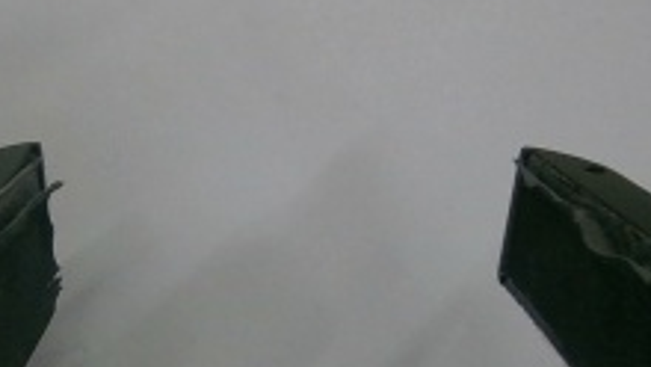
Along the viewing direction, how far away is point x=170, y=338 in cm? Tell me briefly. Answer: Close to 11.4 centimetres.
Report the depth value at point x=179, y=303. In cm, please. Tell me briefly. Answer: Its depth is about 11.7 centimetres.
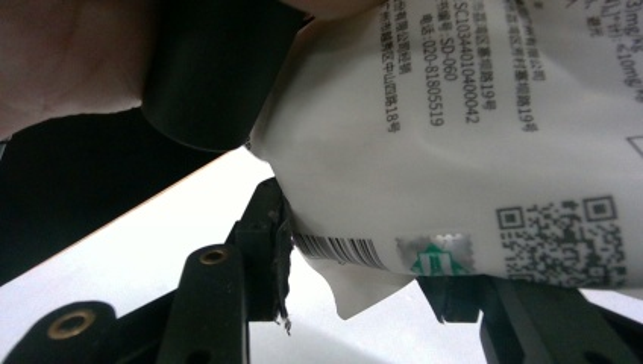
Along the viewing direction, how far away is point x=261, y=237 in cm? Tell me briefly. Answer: Close to 7.7 centimetres.
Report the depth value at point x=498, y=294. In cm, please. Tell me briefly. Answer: Its depth is about 6.5 centimetres.
